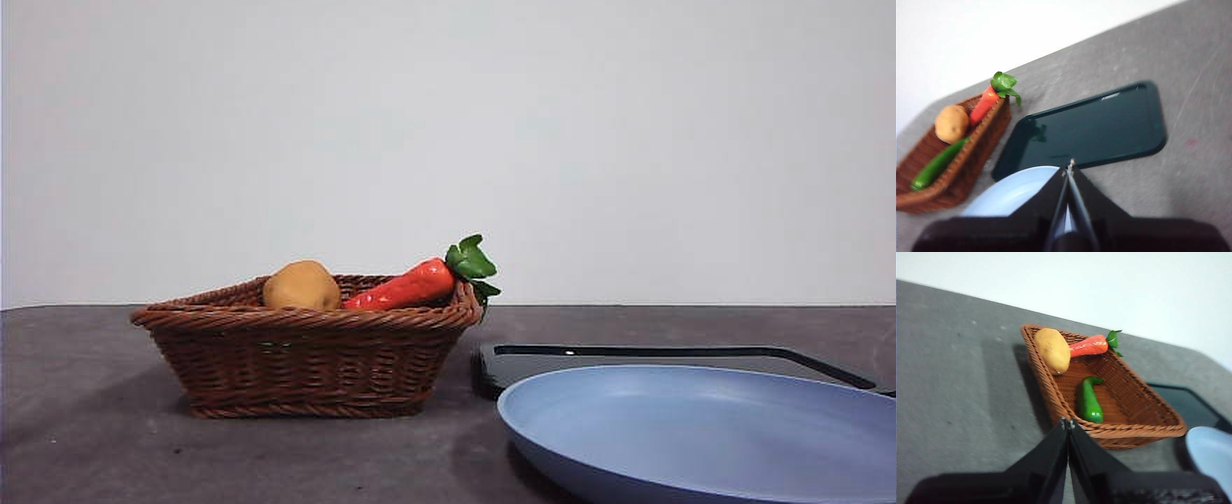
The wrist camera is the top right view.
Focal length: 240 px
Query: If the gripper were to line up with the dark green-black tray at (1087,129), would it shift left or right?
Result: right
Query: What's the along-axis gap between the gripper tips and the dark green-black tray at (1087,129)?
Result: approximately 22.1cm
